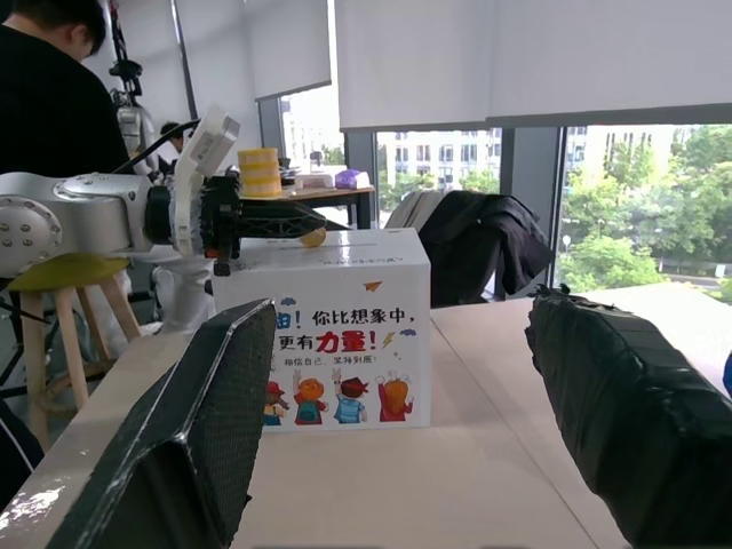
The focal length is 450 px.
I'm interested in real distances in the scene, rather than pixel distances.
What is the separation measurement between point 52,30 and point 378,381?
46.80 inches

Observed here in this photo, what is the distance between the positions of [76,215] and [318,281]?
0.577 feet

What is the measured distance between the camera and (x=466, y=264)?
2.956 feet

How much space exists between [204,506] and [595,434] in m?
0.06

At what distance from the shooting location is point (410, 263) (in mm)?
348

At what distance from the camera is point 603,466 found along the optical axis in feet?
0.24

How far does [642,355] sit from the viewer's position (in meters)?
0.07

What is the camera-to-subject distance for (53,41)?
106.8 centimetres

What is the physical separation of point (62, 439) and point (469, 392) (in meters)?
0.38

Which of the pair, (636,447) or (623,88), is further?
(623,88)

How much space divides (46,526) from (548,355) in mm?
395

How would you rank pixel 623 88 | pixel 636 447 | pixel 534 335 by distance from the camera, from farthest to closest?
pixel 623 88, pixel 534 335, pixel 636 447

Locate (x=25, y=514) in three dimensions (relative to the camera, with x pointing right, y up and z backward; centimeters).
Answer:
(-24.8, -17.9, -34.7)

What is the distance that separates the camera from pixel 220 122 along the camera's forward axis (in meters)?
0.31

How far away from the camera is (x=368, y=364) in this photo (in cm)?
37.7

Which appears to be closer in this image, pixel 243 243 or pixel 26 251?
pixel 26 251

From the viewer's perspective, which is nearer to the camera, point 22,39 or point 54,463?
point 54,463

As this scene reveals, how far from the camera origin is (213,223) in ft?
1.12

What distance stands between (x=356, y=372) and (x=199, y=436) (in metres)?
0.32

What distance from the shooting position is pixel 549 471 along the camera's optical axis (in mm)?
345

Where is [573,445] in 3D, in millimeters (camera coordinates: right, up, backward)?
(40, -31, -83)

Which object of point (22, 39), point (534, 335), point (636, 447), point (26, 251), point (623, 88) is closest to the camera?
point (636, 447)

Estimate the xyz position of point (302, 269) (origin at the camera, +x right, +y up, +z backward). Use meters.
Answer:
(-0.040, 0.006, -0.351)
